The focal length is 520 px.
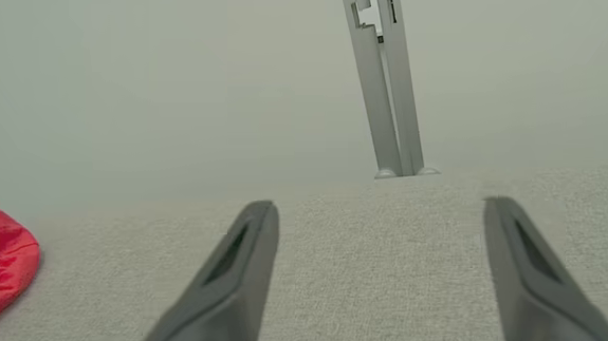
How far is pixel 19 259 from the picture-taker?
490mm

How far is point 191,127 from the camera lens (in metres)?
0.91

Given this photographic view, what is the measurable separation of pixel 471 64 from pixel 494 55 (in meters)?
0.03

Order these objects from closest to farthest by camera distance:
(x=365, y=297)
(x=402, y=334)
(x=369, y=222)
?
(x=402, y=334) → (x=365, y=297) → (x=369, y=222)

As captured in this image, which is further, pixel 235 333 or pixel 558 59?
pixel 558 59

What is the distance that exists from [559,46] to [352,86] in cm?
29.7

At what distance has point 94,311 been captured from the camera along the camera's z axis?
410mm

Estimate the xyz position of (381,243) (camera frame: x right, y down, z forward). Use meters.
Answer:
(0.059, 0.056, 0.393)

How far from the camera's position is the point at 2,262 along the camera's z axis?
0.49m

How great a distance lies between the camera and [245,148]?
899mm

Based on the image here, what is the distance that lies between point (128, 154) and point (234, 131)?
218mm

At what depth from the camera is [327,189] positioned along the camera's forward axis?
51.1cm

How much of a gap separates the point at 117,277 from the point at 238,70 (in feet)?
1.52

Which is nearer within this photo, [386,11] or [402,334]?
[402,334]

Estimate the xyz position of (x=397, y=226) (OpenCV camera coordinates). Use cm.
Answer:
(7.4, 4.5, 40.9)

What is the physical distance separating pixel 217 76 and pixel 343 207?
46.2cm

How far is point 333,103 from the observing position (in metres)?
0.82

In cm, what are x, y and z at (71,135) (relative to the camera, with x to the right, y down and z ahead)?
(-41.6, -6.2, 99.7)

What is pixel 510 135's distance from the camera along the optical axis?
2.449ft

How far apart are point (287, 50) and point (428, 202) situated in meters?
0.44

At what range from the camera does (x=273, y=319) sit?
0.34m

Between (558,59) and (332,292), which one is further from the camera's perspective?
(558,59)

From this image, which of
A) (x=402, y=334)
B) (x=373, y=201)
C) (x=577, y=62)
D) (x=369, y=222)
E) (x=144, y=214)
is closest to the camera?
(x=402, y=334)
